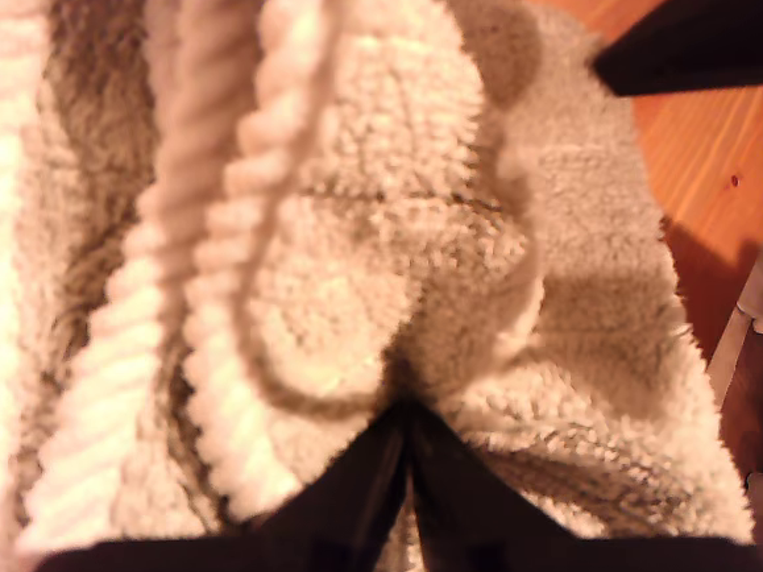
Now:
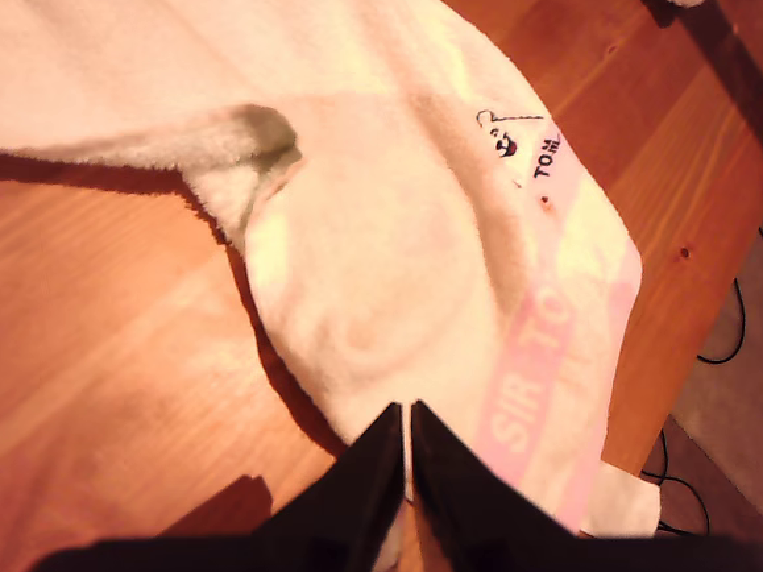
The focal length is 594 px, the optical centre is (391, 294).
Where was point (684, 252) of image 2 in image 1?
[734, 180]
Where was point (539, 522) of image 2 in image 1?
on the gripper
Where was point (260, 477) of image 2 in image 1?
hidden
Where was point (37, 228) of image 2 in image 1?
out of view
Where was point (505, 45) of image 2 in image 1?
out of view
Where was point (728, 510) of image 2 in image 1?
hidden
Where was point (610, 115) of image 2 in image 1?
hidden
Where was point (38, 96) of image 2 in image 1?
out of view
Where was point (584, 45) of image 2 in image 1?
out of view
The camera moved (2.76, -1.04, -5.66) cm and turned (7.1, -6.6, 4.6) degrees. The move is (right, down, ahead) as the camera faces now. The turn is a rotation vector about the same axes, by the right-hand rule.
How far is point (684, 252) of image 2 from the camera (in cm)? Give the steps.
Match in image 1: (734, 180)
Lens distortion: small
Corrected for the turn = (734, 180) rotated by (-7.1, 6.6, -4.6) degrees = (816, 218)
Parallax in x = 816 − 684 = 132 px
Pixels from centre = 816 − 391 = 425 px
Depth = (focal length × move right − pixels from centre × move ahead) ÷ parallax = (594 × 2.76 − 425 × (-5.66)) ÷ 132 = (1639.44 − (-2405.5)) ÷ 132 = 4044.94 ÷ 132 = 30.6 cm
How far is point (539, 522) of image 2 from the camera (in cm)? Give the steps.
Match in image 1: it moves with the camera, so can't triangulate
Depth ≈ 8.2 cm
